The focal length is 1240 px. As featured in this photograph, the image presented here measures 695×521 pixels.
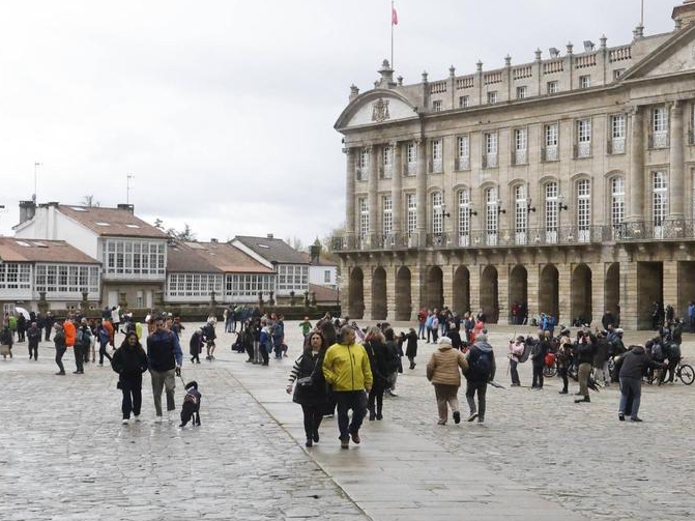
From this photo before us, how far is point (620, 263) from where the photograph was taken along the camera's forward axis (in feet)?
203

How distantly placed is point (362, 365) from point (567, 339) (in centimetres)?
1441

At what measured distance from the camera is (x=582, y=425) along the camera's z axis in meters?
21.2

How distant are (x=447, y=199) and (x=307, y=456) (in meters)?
58.6

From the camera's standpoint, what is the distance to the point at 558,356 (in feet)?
100

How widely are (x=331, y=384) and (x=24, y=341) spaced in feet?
132

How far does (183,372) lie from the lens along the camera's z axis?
113 ft

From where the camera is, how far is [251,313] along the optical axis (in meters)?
56.4

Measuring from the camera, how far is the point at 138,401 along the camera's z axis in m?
20.5

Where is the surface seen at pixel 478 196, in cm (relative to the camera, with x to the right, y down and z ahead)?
(760, -375, 7200)

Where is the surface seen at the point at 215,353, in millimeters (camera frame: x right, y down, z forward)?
(-4759, 3394, 45622)

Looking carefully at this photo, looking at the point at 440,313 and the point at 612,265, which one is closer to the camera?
the point at 440,313

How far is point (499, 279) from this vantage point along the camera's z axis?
231 feet

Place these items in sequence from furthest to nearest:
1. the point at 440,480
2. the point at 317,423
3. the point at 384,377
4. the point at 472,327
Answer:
the point at 472,327, the point at 384,377, the point at 317,423, the point at 440,480

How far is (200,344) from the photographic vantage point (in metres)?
40.4

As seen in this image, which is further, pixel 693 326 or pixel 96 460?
pixel 693 326

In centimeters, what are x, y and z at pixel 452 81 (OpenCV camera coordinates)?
(625, -1071, 7404)

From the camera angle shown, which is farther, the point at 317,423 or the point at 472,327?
the point at 472,327

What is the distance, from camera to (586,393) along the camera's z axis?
26.2m

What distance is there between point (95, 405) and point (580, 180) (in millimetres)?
45850

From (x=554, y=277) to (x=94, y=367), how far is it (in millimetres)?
38447

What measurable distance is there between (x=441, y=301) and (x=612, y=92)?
1860 cm

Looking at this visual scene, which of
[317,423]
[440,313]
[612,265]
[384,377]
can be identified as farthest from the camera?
[612,265]
